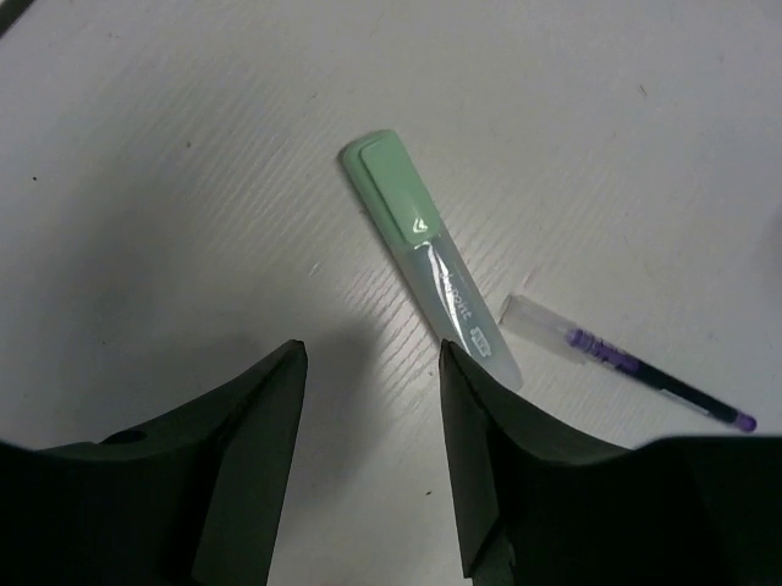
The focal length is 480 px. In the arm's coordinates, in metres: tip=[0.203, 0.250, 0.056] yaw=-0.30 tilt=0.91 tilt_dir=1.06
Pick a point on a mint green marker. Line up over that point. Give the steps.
Mint green marker: at (422, 263)
Where the gripper would land: (348, 340)
Offset right in the image ≈ 0.026 m
Offset up in the image ≈ 0.031 m
Image right, in the arm's axes = (cos(yaw), sin(yaw)) = (cos(-0.30), sin(-0.30)) = (0.955, -0.296)
Image up, in the arm's axes = (-sin(yaw), cos(yaw)) = (0.296, 0.955)
Move = offset right * image right + offset up * image up = 0.026 * (0.955, -0.296) + 0.031 * (0.296, 0.955) = (0.034, 0.022) m
Goal = tip + move = (0.203, 0.250) + (0.034, 0.022) = (0.237, 0.272) m
Distance to move = sqrt(0.034^2 + 0.022^2) = 0.040 m
Lined up to begin with (within 0.02 m)? 0.040 >= 0.02, so no
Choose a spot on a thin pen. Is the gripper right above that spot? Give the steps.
Thin pen: at (629, 366)
Where the gripper would land: (348, 340)
Offset right in the image ≈ 0.127 m
Offset up in the image ≈ -0.013 m
Image right, in the arm's axes = (cos(yaw), sin(yaw)) = (cos(-0.30), sin(-0.30)) = (0.955, -0.296)
Image up, in the arm's axes = (-sin(yaw), cos(yaw)) = (0.296, 0.955)
Move = offset right * image right + offset up * image up = 0.127 * (0.955, -0.296) + (-0.013) * (0.296, 0.955) = (0.117, -0.050) m
Goal = tip + move = (0.203, 0.250) + (0.117, -0.050) = (0.320, 0.200) m
Distance to move = sqrt(0.117^2 + (-0.050)^2) = 0.127 m
Lined up (within 0.02 m)? 0.127 >= 0.02, so no
